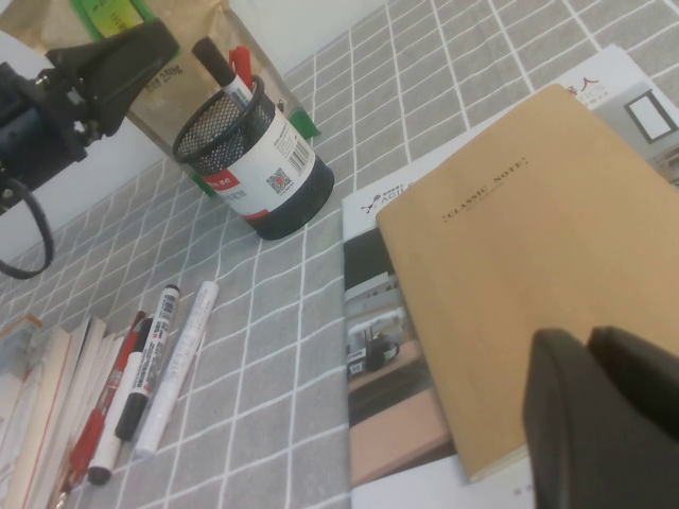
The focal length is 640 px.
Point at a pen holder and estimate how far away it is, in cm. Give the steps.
Location: (254, 160)
Edge pixels: (203, 104), (314, 214)
Apparent size = √((314 − 203)² + (214 − 104)²) = 156 px
Real size ≈ 12.0 cm
Depth = focal length × real size ÷ apparent size = 640 × 12.0 ÷ 156 = 49.2 cm
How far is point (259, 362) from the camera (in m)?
0.44
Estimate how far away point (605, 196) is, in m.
0.32
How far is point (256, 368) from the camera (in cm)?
43.8
